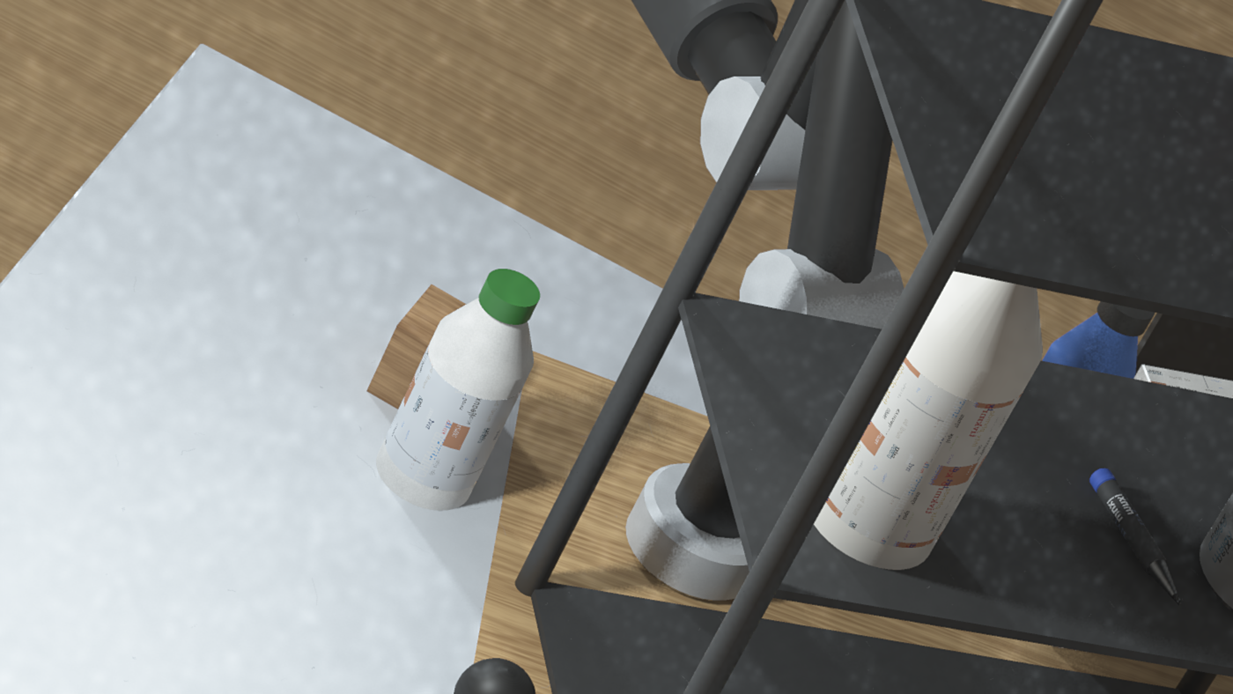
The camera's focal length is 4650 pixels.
The bottle at (461, 395) appears at a camera distance of 2.46 m.
The spot at (792, 120) appears at a camera distance of 2.46 m.
The spot at (1125, 25) appears at a camera distance of 5.04 m.
The spot at (811, 402) appears at a camera distance of 2.33 m.
The spot at (385, 456) appears at a camera distance of 2.51 m.
The spot at (350, 606) appears at a camera distance of 2.42 m.
The estimated depth of the spot at (948, 31) from the camera is 2.24 m.
The 3D distance between the spot at (350, 606) and the bottle at (461, 395) comes to 0.13 m.
